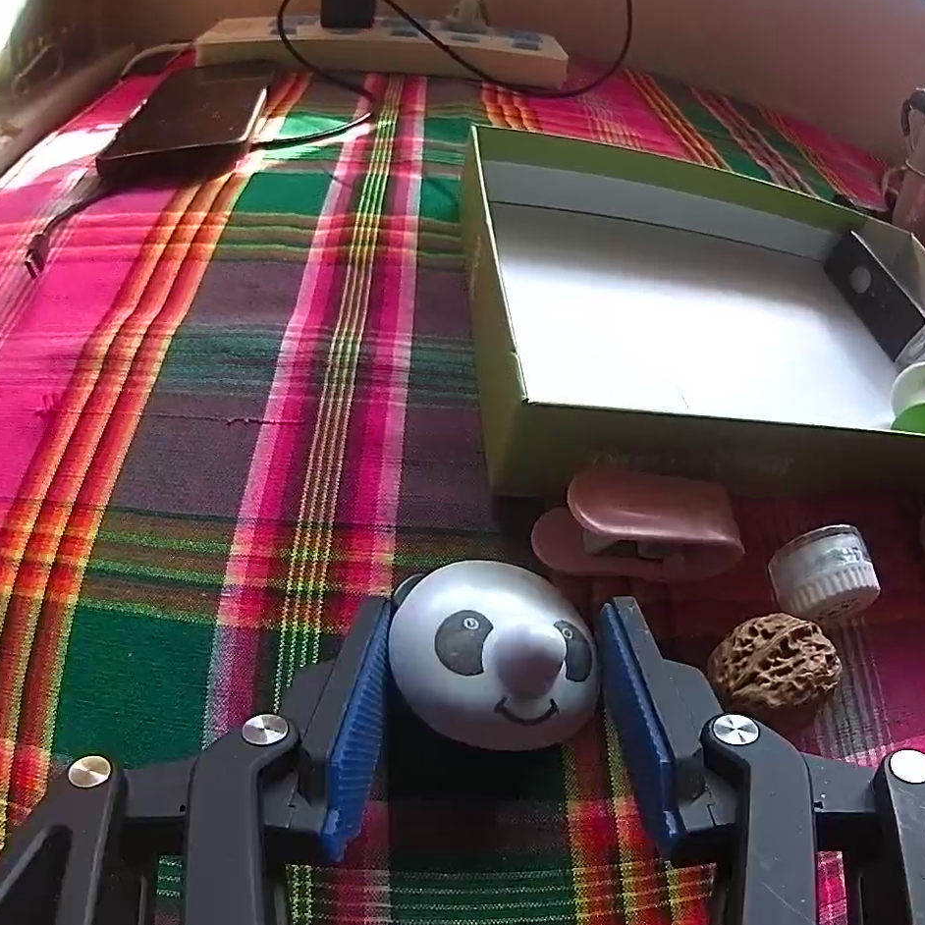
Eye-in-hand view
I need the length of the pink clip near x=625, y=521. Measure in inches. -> Approx. 1.9 in
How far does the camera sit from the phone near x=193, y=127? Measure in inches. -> Approx. 9.0 in
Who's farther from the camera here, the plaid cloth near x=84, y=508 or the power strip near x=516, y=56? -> The power strip
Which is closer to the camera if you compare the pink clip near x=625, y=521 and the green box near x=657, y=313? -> The pink clip
